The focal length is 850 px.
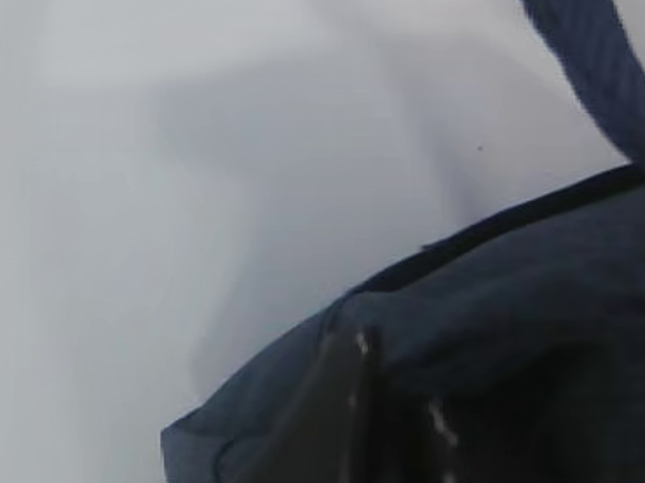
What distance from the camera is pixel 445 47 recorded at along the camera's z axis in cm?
33.7

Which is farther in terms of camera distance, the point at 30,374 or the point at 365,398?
the point at 30,374

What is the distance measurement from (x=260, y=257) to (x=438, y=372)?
18.3 centimetres

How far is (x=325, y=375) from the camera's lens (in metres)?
0.104

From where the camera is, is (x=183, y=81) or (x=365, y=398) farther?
(x=183, y=81)

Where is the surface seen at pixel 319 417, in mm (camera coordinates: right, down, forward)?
(0, 19, 93)

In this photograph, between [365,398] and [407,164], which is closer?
[365,398]

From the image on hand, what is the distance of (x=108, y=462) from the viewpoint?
0.248m

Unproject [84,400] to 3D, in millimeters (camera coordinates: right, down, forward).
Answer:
(-67, 45, 254)

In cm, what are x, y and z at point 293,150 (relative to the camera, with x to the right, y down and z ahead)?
(-1.0, -3.2, 30.3)

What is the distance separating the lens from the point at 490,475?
8.2cm

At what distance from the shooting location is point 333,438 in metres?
0.089

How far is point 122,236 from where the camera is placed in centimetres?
27.7

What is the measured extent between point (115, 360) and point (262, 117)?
9.9 cm

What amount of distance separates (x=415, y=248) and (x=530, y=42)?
11.4 centimetres

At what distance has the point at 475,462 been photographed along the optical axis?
0.277ft

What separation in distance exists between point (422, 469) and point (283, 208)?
0.683 ft

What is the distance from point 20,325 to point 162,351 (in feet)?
0.135

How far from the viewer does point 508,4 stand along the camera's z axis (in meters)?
0.354

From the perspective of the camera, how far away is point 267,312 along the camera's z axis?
27.5 centimetres

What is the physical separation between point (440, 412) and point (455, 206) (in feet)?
0.715
